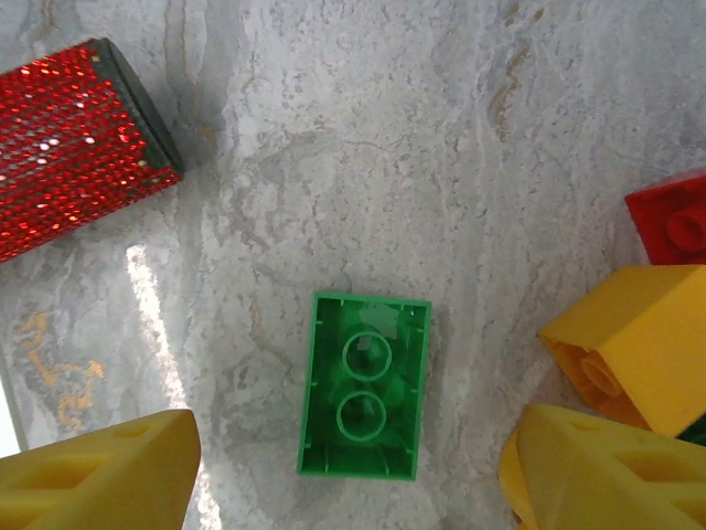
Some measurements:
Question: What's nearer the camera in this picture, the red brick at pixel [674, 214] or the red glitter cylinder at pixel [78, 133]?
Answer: red glitter cylinder

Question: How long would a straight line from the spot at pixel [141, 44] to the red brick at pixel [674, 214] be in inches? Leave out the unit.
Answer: 6.8

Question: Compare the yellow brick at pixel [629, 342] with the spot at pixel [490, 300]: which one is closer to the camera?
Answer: yellow brick at pixel [629, 342]

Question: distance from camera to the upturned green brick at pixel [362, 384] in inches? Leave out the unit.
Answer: 4.8

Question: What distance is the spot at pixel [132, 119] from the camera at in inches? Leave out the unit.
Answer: 3.8

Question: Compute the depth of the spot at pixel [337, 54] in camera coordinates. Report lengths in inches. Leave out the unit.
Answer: 5.4

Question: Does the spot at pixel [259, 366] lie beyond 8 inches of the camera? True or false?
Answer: False

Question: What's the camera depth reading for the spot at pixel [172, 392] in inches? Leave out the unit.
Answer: 5.1

